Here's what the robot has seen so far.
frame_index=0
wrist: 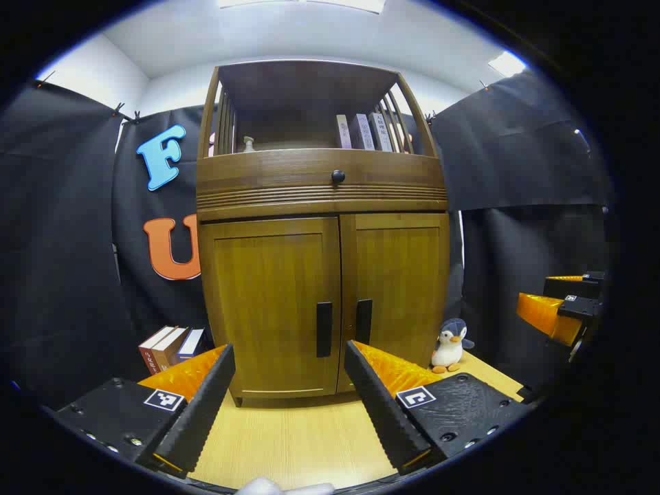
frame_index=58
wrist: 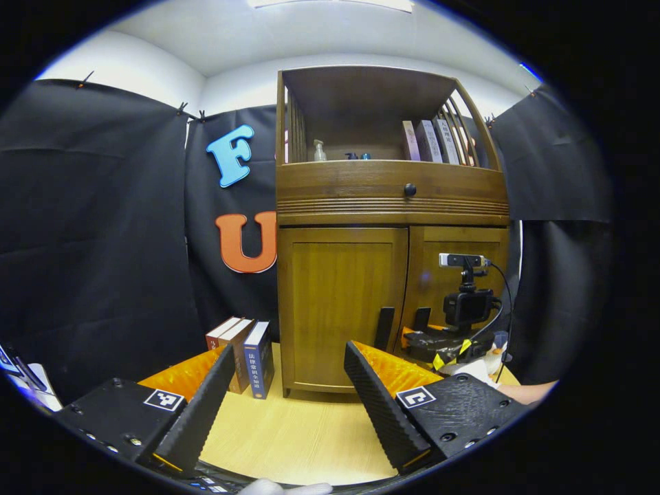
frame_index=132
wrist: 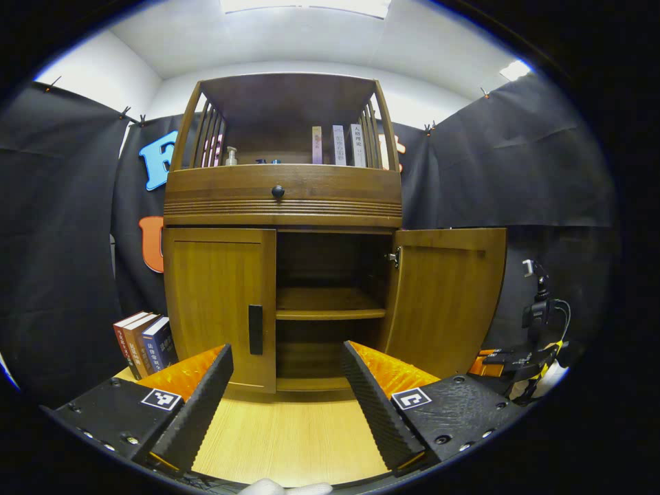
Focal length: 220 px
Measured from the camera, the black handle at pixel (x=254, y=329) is 0.433 meters away.
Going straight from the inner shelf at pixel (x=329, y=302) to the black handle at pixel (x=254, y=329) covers 0.222 meters.
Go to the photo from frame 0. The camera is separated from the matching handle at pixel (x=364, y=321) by 0.448 meters.
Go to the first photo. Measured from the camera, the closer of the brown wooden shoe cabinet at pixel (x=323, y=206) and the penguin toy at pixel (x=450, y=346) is the brown wooden shoe cabinet.
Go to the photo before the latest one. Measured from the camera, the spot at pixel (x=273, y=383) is 0.618 meters away.
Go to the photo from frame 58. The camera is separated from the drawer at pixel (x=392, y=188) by 0.442 meters.
